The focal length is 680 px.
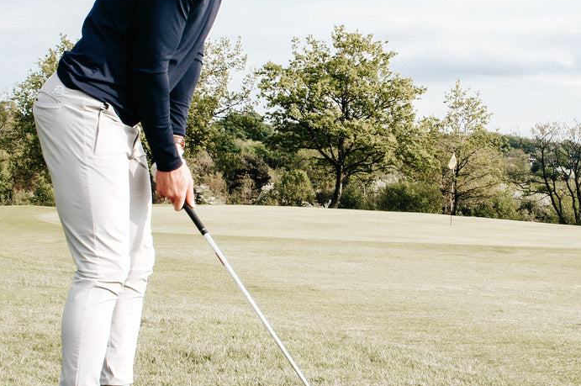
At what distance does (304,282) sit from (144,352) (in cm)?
471

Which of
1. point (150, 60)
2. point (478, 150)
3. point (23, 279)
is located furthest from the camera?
point (478, 150)

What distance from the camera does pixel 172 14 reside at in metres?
2.73

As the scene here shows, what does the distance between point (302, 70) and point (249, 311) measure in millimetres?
43446

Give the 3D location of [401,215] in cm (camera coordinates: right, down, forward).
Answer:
(492, 100, 2975)

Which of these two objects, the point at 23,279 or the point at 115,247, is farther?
the point at 23,279

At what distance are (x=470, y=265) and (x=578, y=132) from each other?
1550 inches

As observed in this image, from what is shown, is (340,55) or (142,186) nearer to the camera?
(142,186)

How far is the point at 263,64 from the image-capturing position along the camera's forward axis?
4994 centimetres

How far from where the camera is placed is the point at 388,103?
160 feet

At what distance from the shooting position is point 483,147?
47.9 m

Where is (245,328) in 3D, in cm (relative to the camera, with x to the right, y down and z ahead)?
(-34, 106, 553)

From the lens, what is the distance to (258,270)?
35.2 ft

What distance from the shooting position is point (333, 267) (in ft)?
36.6

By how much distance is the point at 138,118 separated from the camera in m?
2.95

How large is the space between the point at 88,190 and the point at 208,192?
42.0 m

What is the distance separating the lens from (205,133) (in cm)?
4770

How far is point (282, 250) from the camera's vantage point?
47.1ft

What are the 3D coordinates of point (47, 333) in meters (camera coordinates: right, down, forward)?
(-1.71, 1.00, 5.26)

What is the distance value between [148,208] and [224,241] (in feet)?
43.1

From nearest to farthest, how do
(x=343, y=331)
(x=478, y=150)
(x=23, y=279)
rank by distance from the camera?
1. (x=343, y=331)
2. (x=23, y=279)
3. (x=478, y=150)

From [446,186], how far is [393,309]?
41663 mm

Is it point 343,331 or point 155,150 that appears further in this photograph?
point 343,331
